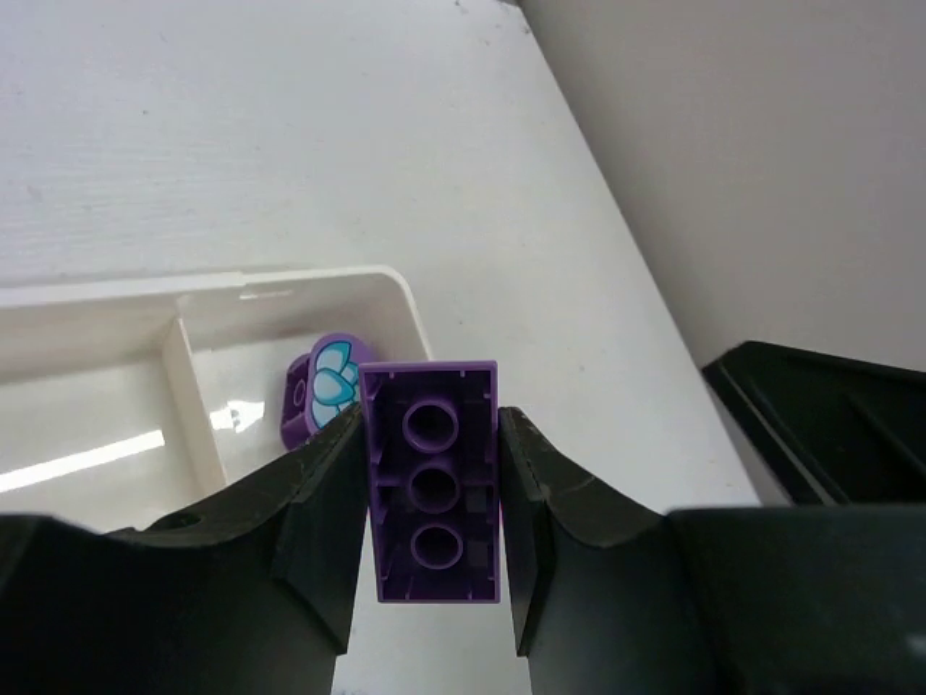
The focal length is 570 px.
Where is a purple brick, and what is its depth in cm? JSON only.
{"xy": [428, 411], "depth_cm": 13.5}
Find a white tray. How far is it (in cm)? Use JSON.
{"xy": [142, 384], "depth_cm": 25.2}
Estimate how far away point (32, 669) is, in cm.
3.4
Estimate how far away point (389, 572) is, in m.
0.138
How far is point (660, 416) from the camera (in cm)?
51.1
